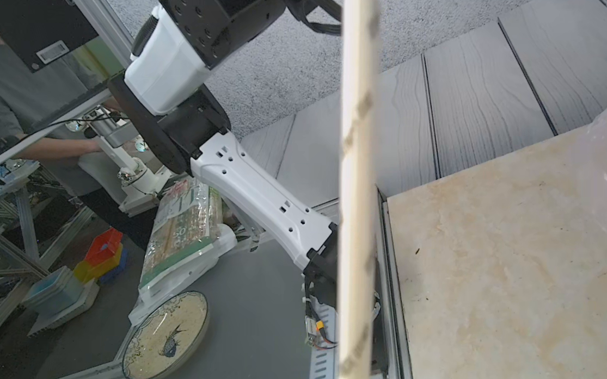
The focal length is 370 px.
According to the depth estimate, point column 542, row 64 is 592mm from the camera.
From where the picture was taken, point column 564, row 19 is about 553mm away.
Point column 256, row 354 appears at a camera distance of 578mm.
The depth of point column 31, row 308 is 2482mm.
